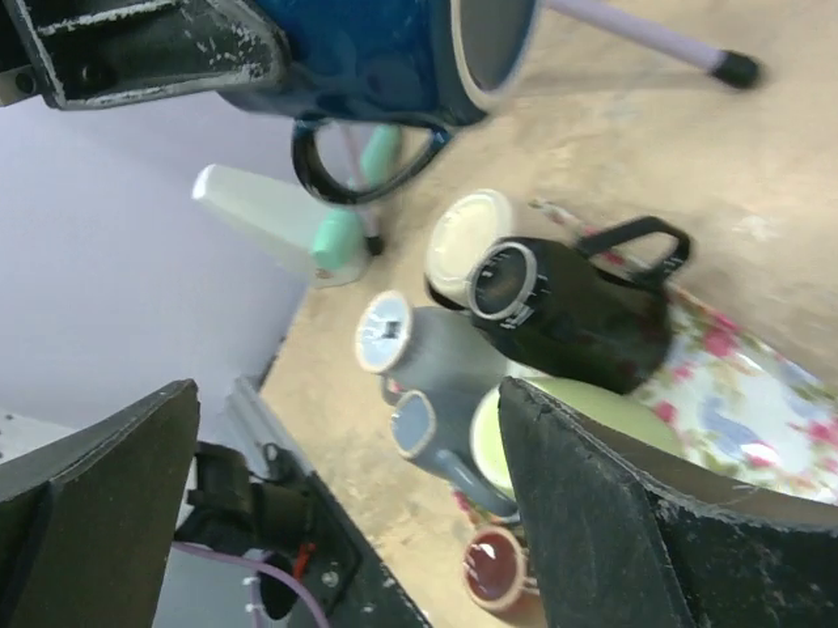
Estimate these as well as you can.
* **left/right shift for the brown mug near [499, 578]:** 3.1 in to the right
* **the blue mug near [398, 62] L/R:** right
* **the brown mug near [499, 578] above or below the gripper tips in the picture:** below
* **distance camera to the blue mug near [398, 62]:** 5.5 in
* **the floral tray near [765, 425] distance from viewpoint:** 11.6 in
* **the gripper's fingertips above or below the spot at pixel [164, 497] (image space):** above
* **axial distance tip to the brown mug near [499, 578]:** 0.8 in
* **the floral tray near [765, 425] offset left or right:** 8.7 in to the right
